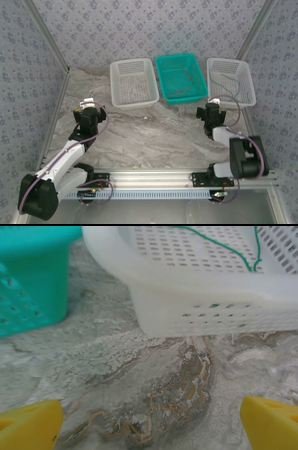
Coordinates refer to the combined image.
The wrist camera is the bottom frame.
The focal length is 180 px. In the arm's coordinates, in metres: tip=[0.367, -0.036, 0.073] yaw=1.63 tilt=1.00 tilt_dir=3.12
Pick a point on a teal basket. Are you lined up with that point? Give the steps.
Teal basket: pixel (32, 282)
Where the gripper would land if lowered straight down: (142, 421)
Offset right in the image: about -0.068 m
Offset up in the image: about 0.059 m
Image right, in the arm's axes = (cos(yaw), sin(yaw)) = (cos(1.63), sin(1.63)) = (-0.059, 0.998)
Image up, in the arm's axes = (-sin(yaw), cos(yaw)) = (-0.998, -0.059)
Move = offset right * image right + offset up * image up = -0.068 * (-0.059, 0.998) + 0.059 * (-0.998, -0.059) = (-0.055, -0.071) m
Target = tip + move = (0.367, -0.036) + (-0.055, -0.071) = (0.312, -0.107) m
Length of the move = sqrt((-0.055)^2 + (-0.071)^2) = 0.090 m
Lined up (within 0.02 m)? 0.090 >= 0.02, so no
